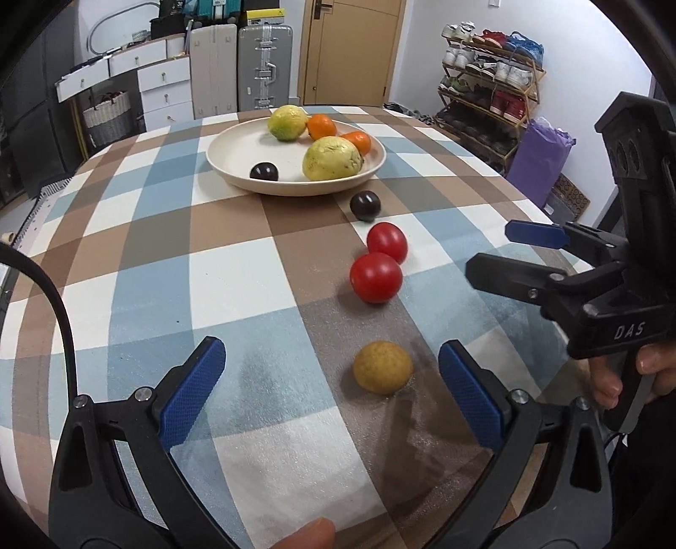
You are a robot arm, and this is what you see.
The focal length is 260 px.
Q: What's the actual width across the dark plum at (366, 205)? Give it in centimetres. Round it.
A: I'd say 3 centimetres.
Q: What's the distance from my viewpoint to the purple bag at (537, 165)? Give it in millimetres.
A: Somewhere near 1079 millimetres.
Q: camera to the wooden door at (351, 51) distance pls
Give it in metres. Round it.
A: Around 1.88 metres.
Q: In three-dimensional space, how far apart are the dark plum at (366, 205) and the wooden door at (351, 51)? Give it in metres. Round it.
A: approx 2.61 metres
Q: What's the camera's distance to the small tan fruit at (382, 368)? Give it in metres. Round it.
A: Roughly 0.12 metres.
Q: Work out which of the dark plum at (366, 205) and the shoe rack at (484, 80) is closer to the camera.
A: Pretty sure it's the dark plum.
